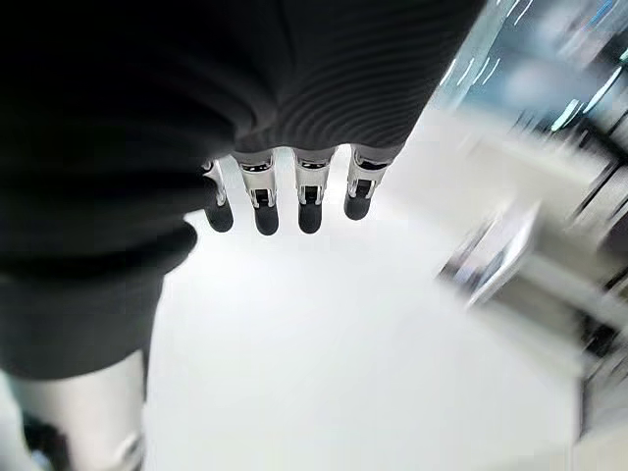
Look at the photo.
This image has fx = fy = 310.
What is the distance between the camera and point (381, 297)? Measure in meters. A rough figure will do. It's about 0.87 meters away.
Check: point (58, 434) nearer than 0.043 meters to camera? No
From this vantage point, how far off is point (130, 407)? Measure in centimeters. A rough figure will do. 11 centimeters or so.
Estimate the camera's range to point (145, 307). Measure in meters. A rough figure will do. Depth: 0.07 meters.
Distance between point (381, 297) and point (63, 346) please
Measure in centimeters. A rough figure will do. My estimate is 86 centimeters.
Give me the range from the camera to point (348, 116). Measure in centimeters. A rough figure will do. About 6 centimeters.
